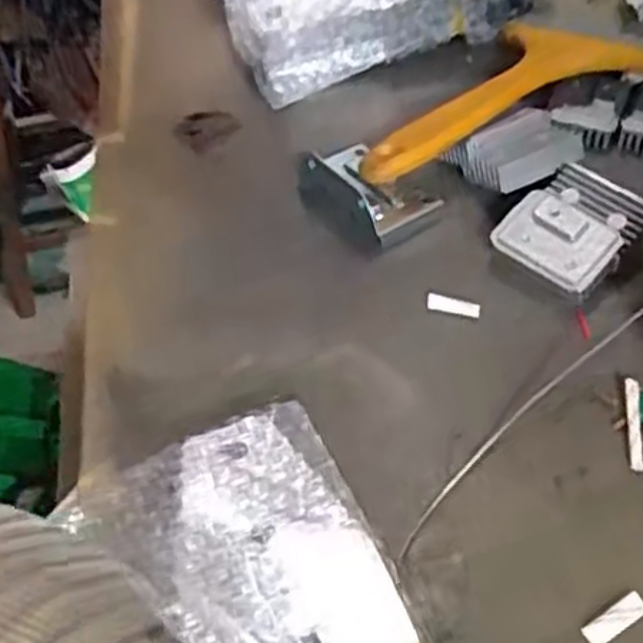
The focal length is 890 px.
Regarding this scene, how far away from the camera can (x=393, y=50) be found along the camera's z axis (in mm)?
477

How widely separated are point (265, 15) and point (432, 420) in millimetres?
255

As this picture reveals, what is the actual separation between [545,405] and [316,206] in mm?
140

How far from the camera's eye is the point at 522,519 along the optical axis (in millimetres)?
285

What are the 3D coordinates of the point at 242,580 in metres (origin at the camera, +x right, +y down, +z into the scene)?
(-0.022, 0.073, 0.248)

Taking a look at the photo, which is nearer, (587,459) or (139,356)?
(587,459)

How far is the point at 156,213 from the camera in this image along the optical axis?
1.360ft

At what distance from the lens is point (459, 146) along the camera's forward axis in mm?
394

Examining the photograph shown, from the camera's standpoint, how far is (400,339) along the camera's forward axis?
1.113 ft

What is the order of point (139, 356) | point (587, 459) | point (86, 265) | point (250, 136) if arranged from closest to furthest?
point (587, 459), point (139, 356), point (86, 265), point (250, 136)

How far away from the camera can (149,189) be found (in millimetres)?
431

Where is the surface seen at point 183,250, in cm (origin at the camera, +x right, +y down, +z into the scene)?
(-5.9, -3.0, 39.4)

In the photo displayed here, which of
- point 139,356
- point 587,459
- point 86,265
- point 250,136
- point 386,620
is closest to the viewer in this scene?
point 386,620

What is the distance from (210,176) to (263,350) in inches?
4.71

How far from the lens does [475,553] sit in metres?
0.277

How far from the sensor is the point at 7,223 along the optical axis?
162.5cm

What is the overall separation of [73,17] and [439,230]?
52.7cm

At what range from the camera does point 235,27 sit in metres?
0.485

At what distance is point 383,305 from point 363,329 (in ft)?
0.050

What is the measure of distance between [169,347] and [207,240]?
6.8 centimetres

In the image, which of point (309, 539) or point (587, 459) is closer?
point (309, 539)

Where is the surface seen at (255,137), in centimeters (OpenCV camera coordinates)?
(-3.1, -8.8, 44.0)

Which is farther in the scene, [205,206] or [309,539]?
[205,206]
